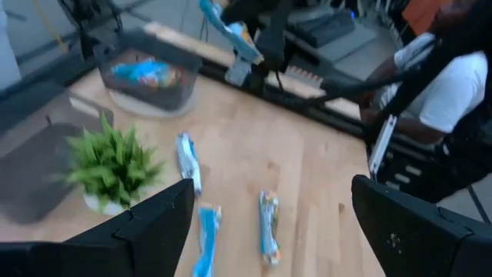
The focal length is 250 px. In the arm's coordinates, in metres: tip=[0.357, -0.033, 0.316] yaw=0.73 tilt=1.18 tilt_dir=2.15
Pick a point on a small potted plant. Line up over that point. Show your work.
Small potted plant: pixel (115, 171)
Going straight down, the gripper lands: below the image
Gap right in the image ≈ -0.114 m
Gap up in the image ≈ 0.126 m
Image right, in the arm's axes = (cos(yaw), sin(yaw)) = (cos(0.73), sin(0.73)) = (0.745, 0.667)
Image up, in the arm's axes = (-sin(yaw), cos(yaw)) = (-0.667, 0.745)
Move = gap right × image right + gap up × image up = -0.114 × (0.745, 0.667) + 0.126 × (-0.667, 0.745) = (-0.169, 0.018) m
New position = tip + move = (0.357, -0.033) + (-0.169, 0.018) = (0.188, -0.015) m
Distance to move = √((-0.169)² + 0.018²) = 0.170 m
Lined up already (within 0.02 m)? 0.170 ≥ 0.02, so no
